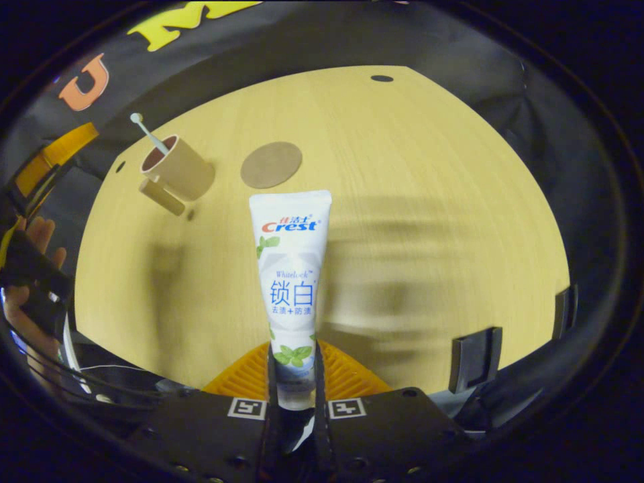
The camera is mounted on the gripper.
What's the camera's distance to pixel x=164, y=329?
Options: 0.117 meters | 0.201 meters
Answer:
0.201 meters
Which object, pixel x=261, y=136 or pixel x=194, y=348, has more distance to the camera?
Options: pixel x=261, y=136 | pixel x=194, y=348
Answer:
pixel x=261, y=136
Measure pixel x=164, y=329 to pixel x=143, y=349, straight line.
Options: 0.039 meters | 0.055 meters | 0.110 meters | 0.077 meters
Answer:
0.077 meters
How far away does pixel x=227, y=250 sit from the point where this was shot?
Options: 0.224 meters | 0.579 meters | 0.360 meters
Answer:
0.224 meters
